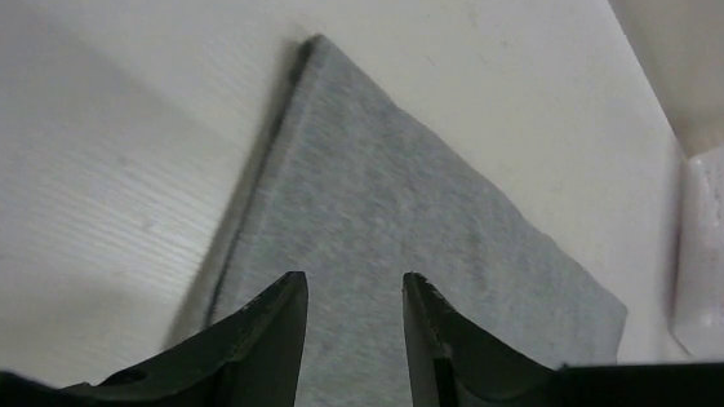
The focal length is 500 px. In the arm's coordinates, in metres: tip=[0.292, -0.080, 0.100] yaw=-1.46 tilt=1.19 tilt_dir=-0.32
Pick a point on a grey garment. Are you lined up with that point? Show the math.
Grey garment: at (362, 200)
Spot straight below the gripper: (207, 286)
Gap right in the picture ≈ 0.086 m
Gap up in the picture ≈ 0.047 m
Picture right, in the arm's axes = (cos(yaw), sin(yaw)) = (cos(-1.46), sin(-1.46)) = (0.111, -0.994)
Picture up, in the arm's axes = (-sin(yaw), cos(yaw)) = (0.994, 0.111)
Move = gap right · picture right + gap up · picture up = 0.086 · (0.111, -0.994) + 0.047 · (0.994, 0.111) = (0.056, -0.080) m
Goal = tip + move = (0.292, -0.080) + (0.056, -0.080) = (0.348, -0.160) m
Length of the move = √(0.056² + (-0.080)²) = 0.098 m
Lined up (within 0.02 m)? 0.098 ≥ 0.02, so no
